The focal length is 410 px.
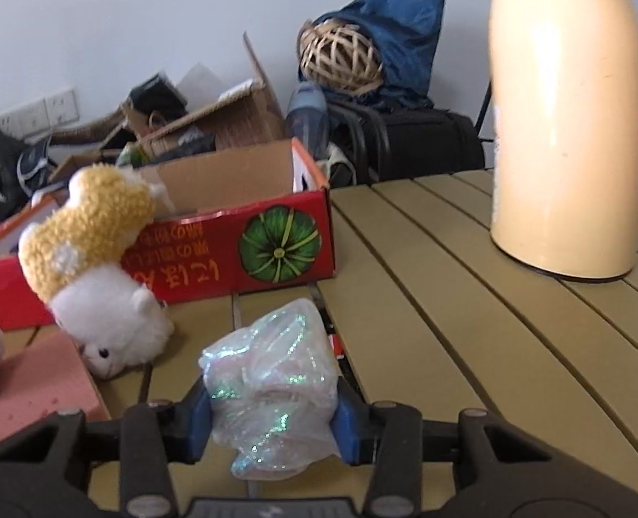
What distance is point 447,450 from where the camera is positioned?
89 mm

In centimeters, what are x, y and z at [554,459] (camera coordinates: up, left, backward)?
(-3.7, -4.7, -6.4)

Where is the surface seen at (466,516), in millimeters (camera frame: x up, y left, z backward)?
(-38, -23, -51)

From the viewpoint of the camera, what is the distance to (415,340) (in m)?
0.240

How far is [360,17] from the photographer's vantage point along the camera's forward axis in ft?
2.711

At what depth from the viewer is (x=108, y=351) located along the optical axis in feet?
0.728

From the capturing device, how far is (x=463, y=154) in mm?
752

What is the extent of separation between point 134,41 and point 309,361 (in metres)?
1.043

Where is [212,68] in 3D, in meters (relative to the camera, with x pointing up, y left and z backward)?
(0.482, 0.254, -0.937)

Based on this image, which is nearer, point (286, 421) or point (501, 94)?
point (286, 421)

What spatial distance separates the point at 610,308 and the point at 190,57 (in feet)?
3.307

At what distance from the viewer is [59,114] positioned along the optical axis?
2.895ft

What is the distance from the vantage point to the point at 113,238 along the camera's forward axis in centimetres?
23.5

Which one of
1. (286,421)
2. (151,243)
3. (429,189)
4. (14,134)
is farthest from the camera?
(14,134)

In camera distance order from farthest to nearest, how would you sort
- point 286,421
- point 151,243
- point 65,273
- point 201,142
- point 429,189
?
point 201,142
point 429,189
point 151,243
point 65,273
point 286,421

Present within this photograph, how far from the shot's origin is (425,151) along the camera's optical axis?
0.726 metres

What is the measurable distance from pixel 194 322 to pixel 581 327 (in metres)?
0.264

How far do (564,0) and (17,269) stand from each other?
1.488 ft

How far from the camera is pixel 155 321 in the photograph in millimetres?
232

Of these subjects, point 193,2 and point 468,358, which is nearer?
point 468,358

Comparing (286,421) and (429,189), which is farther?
(429,189)

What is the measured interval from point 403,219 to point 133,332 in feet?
0.930

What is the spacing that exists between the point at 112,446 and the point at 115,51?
1.070 meters
